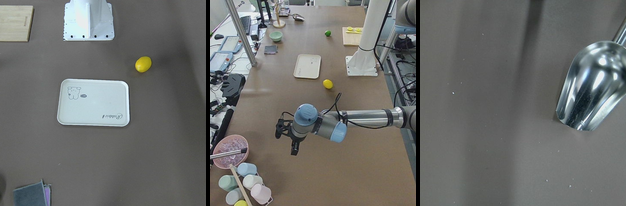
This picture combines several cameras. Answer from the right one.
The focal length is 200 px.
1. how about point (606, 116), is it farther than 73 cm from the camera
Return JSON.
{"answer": false}
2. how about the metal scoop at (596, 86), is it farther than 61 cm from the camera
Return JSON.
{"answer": false}
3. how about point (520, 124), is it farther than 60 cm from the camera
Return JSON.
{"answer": false}
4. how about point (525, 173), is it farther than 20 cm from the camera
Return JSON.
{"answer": true}
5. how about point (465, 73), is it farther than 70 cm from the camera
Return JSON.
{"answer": false}
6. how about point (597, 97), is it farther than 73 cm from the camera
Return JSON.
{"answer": false}
